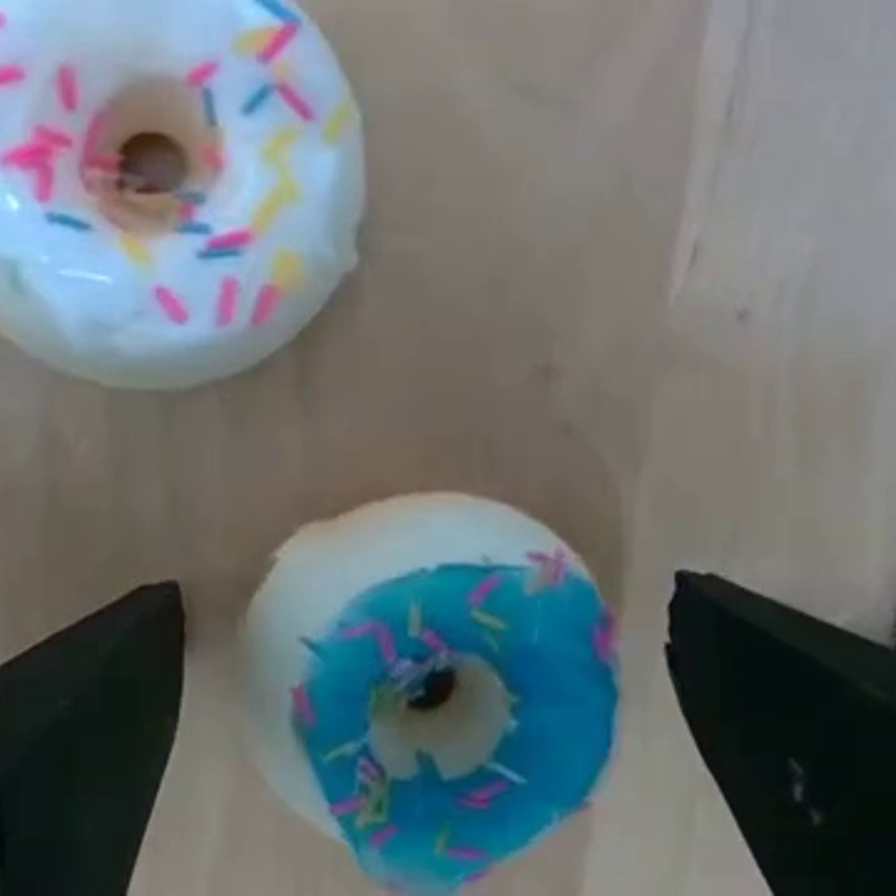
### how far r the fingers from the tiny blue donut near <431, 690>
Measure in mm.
The fingertips are 13 millimetres from the tiny blue donut near <431, 690>.

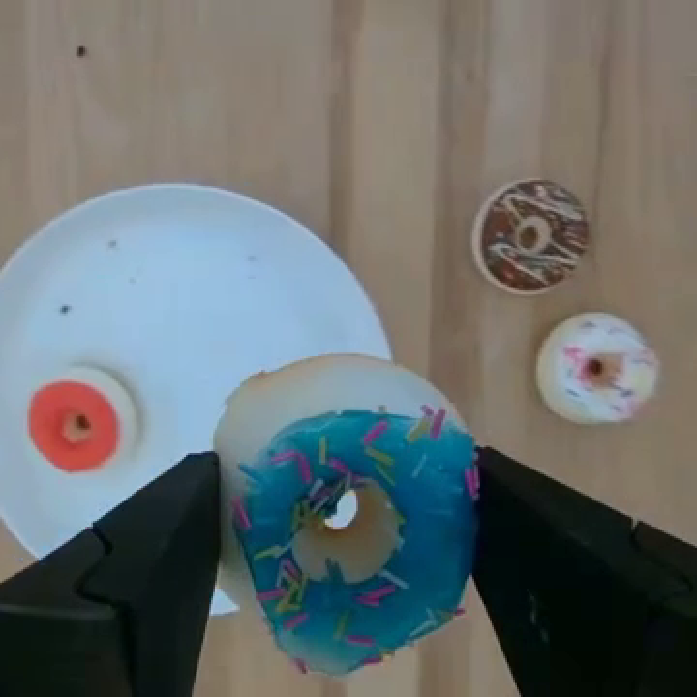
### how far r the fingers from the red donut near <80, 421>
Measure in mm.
The fingertips are 199 millimetres from the red donut near <80, 421>.

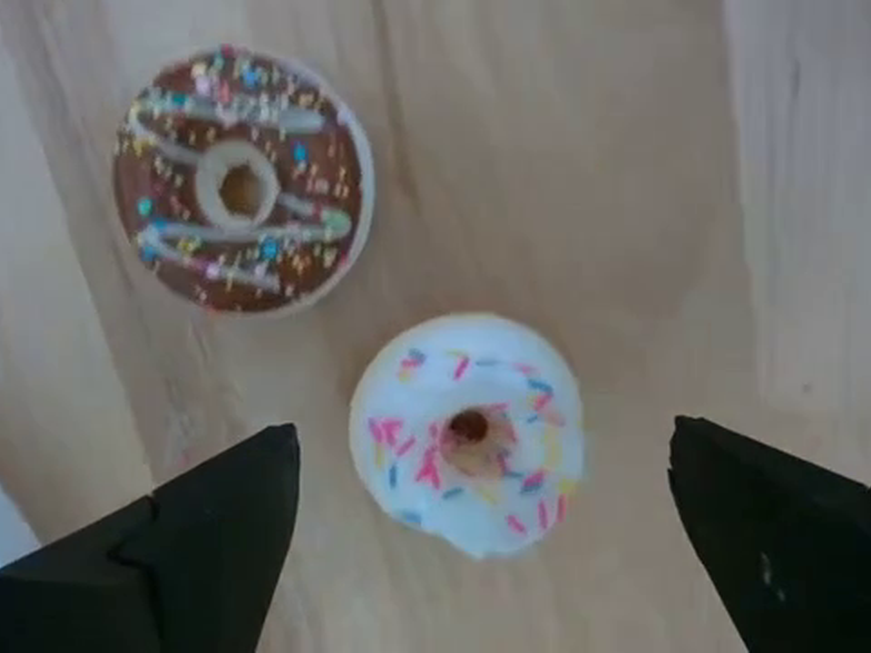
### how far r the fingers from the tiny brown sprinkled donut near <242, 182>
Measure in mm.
The fingertips are 63 millimetres from the tiny brown sprinkled donut near <242, 182>.

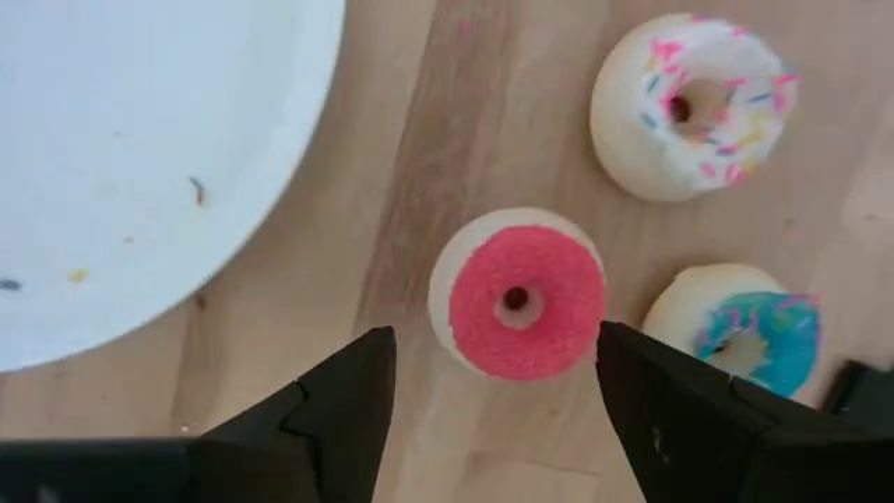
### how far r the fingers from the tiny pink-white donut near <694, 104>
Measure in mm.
The fingertips are 87 millimetres from the tiny pink-white donut near <694, 104>.

